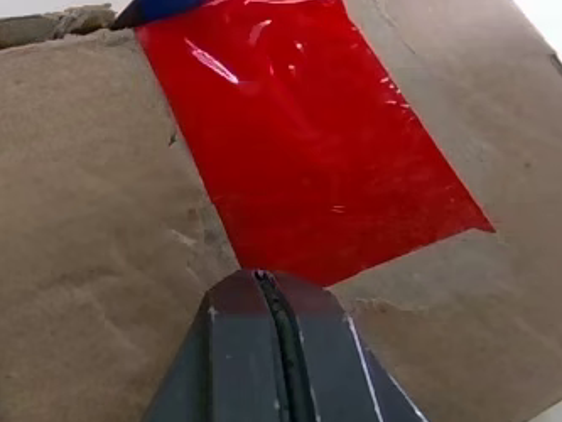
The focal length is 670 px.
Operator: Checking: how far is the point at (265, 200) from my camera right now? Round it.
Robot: Around 12 centimeters.
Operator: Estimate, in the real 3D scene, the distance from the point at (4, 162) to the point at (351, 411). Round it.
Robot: The distance is about 7 centimeters.
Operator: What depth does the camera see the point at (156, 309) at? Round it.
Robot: 10 centimeters or so.
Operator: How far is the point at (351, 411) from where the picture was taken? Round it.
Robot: Approximately 6 centimeters.
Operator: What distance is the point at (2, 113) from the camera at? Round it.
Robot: 11 centimeters, roughly.
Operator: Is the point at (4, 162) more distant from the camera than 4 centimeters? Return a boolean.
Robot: True
